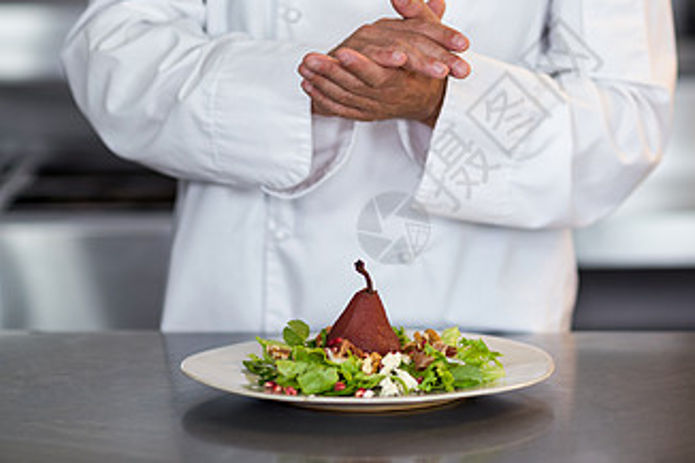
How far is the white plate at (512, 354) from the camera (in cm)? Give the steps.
Opposite edges: (185, 375), (556, 363)
Actual size ≈ 28.3 cm
Size in the image = √((556 − 185)² + (375 − 363)²) = 371 px
Focal length ≈ 2050 px
Distance from the camera = focal length × actual size ÷ size in the image = 2050 × 28.3 ÷ 371 = 156.4 cm
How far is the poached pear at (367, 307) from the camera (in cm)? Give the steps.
Opposite edges: (363, 261), (363, 352)
Actual size ≈ 7.0 cm
Size in the image = 352 − 261 = 91 px
Distance from the camera = focal length × actual size ÷ size in the image = 2050 × 7.0 ÷ 91 = 157.7 cm
